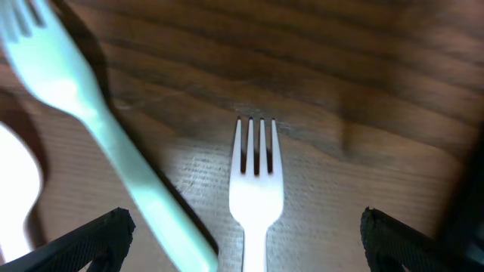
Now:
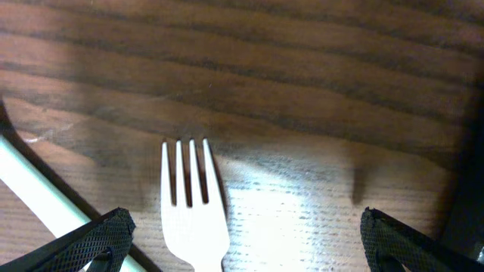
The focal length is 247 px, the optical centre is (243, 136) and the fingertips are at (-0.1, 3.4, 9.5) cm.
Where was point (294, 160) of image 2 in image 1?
[343, 145]
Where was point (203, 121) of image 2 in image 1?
[274, 104]
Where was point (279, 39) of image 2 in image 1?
[348, 44]
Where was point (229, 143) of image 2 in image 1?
[292, 125]
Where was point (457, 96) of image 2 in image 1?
[478, 104]
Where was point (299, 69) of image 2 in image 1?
[359, 70]
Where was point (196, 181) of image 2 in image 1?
[262, 156]
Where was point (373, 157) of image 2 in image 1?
[405, 148]
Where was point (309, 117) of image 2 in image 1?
[359, 110]
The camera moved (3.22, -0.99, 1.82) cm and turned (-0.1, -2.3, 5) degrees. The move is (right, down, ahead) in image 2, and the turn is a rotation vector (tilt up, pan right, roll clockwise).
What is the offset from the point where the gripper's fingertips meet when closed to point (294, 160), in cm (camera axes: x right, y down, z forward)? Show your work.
Same point in image 1: (343, 145)
Lens distortion: small
With the camera's turn undone = (343, 145) rotated by (0.1, 2.3, -5) degrees = (355, 135)
Shift in x = 355 - 294 = 61 px
Pixels from centre = 355 - 243 = 112 px
Depth = (focal length · move right - pixels from centre · move ahead) / shift = (247 · 3.22 - 112 · 1.82) / 61 = (795.34 - 203.84) / 61 = 591.5 / 61 = 9.7 cm
Right of the camera = (x - centre x) · depth / focal length = (294 - 243) · 9.7 / 247 = 2.0 cm
Down from the camera = (y - centre y) · depth / focal length = (160 - 136) · 9.7 / 247 = 0.9 cm
From the fingertips = (right, down, depth) - fingertips = (2.0, 0.9, 9.7) - (-0.1, 3.4, 9.5) = (2.1, -2.5, 0.2) cm
Between the fingers? no
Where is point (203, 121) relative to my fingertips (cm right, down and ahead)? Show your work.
Same point in image 1: (274, 104)
Lens distortion: small
With the camera's turn undone = (274, 104) rotated by (0.1, 2.3, -5) degrees = (281, 100)
Shift in x = 281 - 203 = 78 px
Pixels from centre = 281 - 243 = 38 px
Depth = (focal length · move right - pixels from centre · move ahead) / shift = (247 · 3.22 - 38 · 1.82) / 78 = (795.34 - 69.16) / 78 = 726.18 / 78 = 9.3 cm
Right of the camera = (x - centre x) · depth / focal length = (203 - 243) · 9.3 / 247 = -1.5 cm
Down from the camera = (y - centre y) · depth / focal length = (121 - 136) · 9.3 / 247 = -0.6 cm
From the fingertips = (right, down, depth) - fingertips = (-1.5, -0.6, 9.3) - (-0.1, 3.4, 9.5) = (-1.4, -4.0, -0.2) cm
Between the fingers? no
